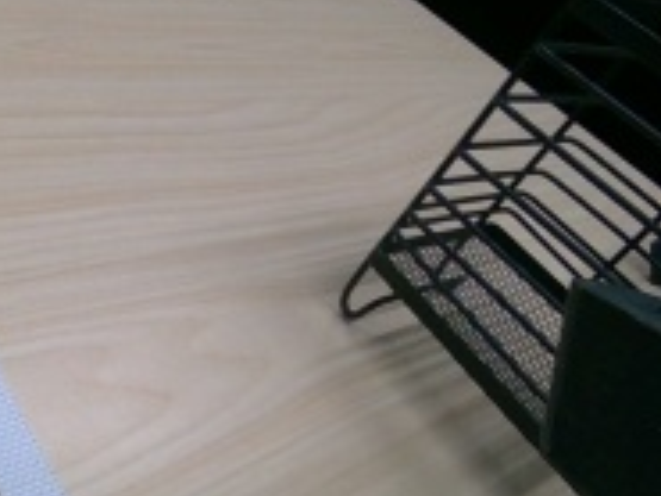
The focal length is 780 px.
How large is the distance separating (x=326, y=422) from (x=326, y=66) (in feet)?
0.90

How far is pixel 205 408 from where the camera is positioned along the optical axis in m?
0.22

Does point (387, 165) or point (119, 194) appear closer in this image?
point (119, 194)

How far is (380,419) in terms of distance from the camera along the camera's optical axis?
25.8cm

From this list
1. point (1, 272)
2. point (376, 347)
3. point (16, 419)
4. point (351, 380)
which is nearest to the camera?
point (16, 419)

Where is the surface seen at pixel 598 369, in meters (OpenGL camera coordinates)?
(0.030, -0.014, -0.098)

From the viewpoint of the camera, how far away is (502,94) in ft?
0.79

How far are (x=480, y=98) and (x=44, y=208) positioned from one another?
0.36m

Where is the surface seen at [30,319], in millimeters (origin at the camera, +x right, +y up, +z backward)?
(-86, -21, -212)

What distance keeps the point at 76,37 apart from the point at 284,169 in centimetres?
11.6

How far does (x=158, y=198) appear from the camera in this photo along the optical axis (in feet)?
0.94

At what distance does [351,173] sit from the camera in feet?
1.24

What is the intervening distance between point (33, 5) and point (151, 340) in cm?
20.9

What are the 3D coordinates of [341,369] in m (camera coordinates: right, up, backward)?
(0.003, -0.041, -0.267)

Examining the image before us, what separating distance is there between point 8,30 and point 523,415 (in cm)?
25.9

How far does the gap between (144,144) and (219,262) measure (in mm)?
68

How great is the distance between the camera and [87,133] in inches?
11.65

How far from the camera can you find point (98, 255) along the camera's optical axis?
0.25m

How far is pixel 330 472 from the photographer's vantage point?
0.23m

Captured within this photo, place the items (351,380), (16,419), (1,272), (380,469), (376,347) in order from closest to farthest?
(16,419)
(1,272)
(380,469)
(351,380)
(376,347)

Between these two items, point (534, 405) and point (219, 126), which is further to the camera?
point (219, 126)

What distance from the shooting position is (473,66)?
1.956 ft

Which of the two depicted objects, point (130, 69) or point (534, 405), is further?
point (130, 69)
